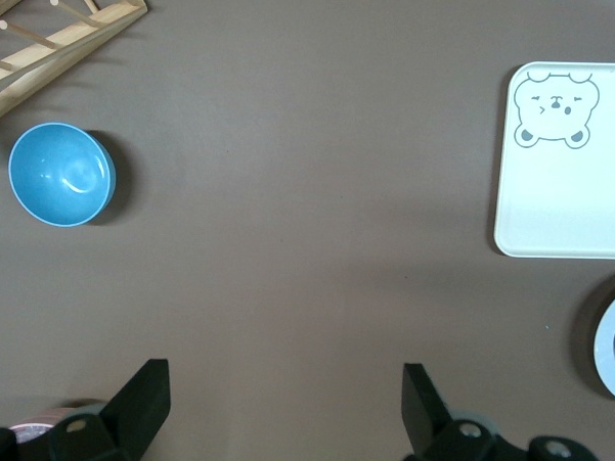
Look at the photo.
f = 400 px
Question: How far does the blue bowl near column 61, row 175 lie from the point of view of this shot in cm?
Answer: 55.5

Question: How much distance separates the camera from the pale plate near column 612, row 358 in cm?
Answer: 56.5

Question: How far apart, point to point, are the spot at column 171, row 314 and the spot at column 219, row 376 in cm?
Answer: 12.2

Question: How far is the pale plate near column 612, row 358 from the blue bowl near column 61, row 175 in cm?
Answer: 82.9

